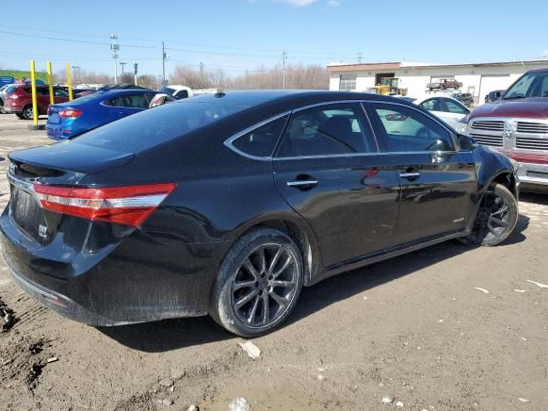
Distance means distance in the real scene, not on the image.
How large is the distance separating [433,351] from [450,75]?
53.8m

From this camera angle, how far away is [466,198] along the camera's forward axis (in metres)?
4.92

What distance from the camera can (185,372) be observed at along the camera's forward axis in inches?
119

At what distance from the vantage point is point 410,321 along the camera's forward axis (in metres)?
3.76

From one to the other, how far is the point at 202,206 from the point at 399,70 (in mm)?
59244

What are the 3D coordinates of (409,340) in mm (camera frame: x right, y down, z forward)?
(960, 959, 3479)

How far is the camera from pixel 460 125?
28.8 feet

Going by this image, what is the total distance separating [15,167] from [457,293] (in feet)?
11.9

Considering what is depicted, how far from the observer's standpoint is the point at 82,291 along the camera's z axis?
2702mm

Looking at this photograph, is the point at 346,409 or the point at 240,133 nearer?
the point at 346,409

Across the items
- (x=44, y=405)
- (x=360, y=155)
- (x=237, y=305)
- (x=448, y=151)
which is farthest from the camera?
(x=448, y=151)

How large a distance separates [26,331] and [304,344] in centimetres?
194

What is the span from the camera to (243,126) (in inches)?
131

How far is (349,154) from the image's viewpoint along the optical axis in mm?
3851

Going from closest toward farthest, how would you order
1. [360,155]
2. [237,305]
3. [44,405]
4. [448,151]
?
[44,405] < [237,305] < [360,155] < [448,151]

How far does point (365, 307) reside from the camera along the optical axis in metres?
3.96

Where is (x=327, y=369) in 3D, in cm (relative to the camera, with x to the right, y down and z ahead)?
(34, 104, 310)

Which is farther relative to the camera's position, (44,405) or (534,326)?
(534,326)

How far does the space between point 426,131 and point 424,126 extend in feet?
0.16

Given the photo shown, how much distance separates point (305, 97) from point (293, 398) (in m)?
2.17

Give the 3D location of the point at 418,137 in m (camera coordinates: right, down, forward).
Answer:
(1.37, -0.65, 4.68)

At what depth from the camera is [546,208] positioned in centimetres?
762
